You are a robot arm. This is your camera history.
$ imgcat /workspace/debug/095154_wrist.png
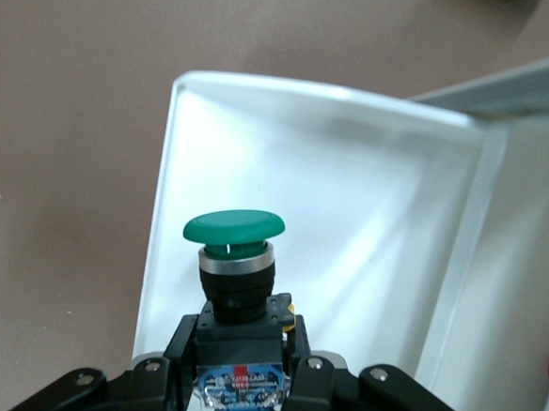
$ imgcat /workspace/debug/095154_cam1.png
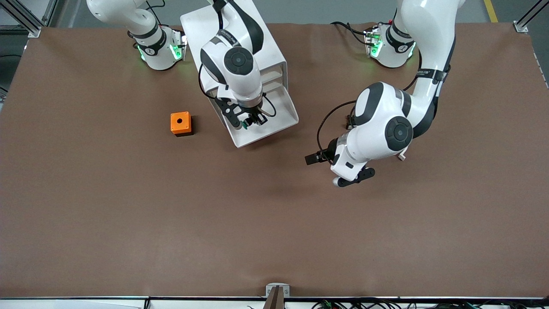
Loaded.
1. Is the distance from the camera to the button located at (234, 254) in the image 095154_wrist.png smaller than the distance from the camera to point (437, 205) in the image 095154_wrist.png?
yes
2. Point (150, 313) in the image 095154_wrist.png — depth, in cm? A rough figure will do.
21
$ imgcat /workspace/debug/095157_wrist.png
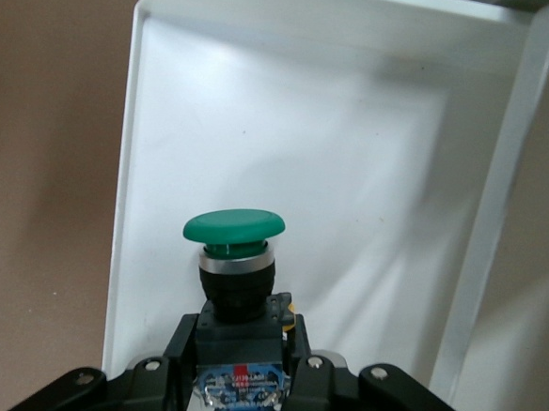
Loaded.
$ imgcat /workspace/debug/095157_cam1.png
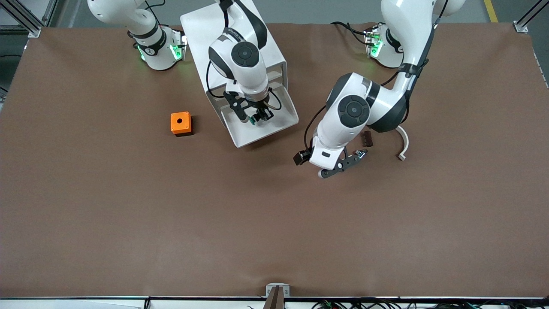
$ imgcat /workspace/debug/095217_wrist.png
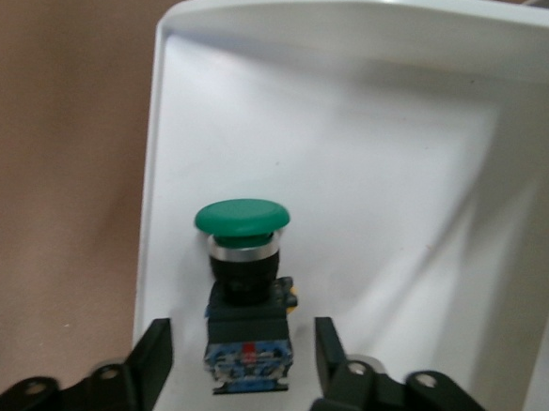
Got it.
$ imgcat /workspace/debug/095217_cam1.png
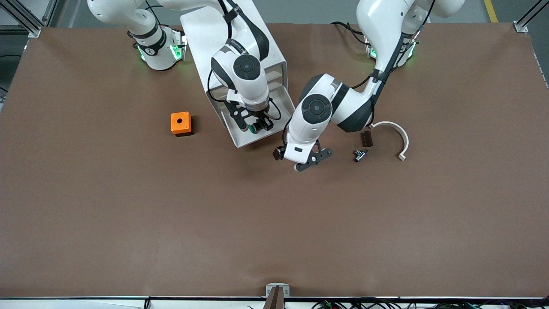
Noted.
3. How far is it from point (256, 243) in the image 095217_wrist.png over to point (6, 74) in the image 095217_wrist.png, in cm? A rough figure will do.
21
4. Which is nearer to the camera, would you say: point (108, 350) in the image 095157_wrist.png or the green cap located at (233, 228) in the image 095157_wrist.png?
green cap located at (233, 228) in the image 095157_wrist.png
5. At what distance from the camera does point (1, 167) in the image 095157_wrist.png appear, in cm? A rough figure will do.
26
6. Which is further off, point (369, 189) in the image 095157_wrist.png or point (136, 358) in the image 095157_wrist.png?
point (369, 189) in the image 095157_wrist.png
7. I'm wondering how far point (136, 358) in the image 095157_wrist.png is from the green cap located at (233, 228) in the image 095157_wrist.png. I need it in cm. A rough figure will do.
6
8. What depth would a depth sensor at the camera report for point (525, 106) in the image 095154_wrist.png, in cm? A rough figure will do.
17
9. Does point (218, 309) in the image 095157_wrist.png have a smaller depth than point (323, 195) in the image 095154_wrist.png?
yes
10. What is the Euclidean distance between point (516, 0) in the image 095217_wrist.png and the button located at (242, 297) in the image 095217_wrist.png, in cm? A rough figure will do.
25
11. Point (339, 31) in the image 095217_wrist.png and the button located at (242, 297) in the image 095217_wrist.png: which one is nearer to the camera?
point (339, 31) in the image 095217_wrist.png
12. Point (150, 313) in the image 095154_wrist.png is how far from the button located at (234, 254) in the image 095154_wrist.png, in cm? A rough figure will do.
11
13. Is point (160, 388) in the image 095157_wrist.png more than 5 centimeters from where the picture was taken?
yes
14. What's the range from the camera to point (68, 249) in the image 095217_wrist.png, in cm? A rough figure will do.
25
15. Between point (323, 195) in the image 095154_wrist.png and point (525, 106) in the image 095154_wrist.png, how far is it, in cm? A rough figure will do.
11
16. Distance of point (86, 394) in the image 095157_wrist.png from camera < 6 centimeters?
no
